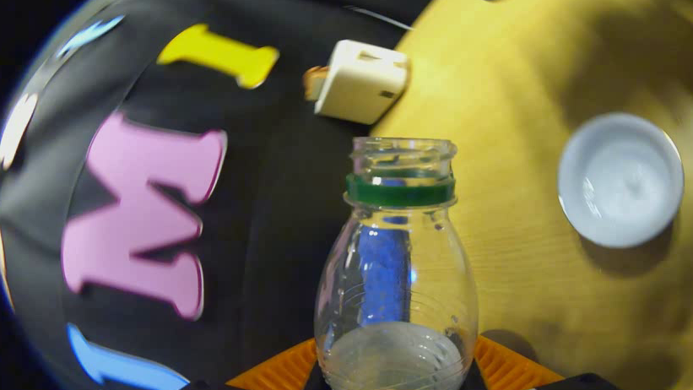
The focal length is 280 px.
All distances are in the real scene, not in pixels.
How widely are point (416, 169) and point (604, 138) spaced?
142 mm

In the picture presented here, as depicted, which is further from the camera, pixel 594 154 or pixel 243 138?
pixel 243 138

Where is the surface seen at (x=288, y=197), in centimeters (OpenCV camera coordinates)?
(-10.9, 0.3, 50.1)

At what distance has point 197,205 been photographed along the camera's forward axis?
409mm

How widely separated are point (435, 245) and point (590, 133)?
0.464 ft

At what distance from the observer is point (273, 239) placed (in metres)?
0.456

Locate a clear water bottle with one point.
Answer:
[393, 283]

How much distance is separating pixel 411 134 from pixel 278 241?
0.312 meters

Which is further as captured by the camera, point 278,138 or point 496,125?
point 278,138

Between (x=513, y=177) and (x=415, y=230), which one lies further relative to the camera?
(x=513, y=177)

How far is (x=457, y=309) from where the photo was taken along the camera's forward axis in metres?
0.074

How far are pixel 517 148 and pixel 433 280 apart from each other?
0.228 metres

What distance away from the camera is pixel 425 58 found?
452mm

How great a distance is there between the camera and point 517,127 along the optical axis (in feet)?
0.754

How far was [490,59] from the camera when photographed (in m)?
0.277

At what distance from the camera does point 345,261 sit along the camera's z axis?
8.2 cm

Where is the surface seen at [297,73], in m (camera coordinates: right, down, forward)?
(-0.135, -0.339, 0.611)

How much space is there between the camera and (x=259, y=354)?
14.09 inches
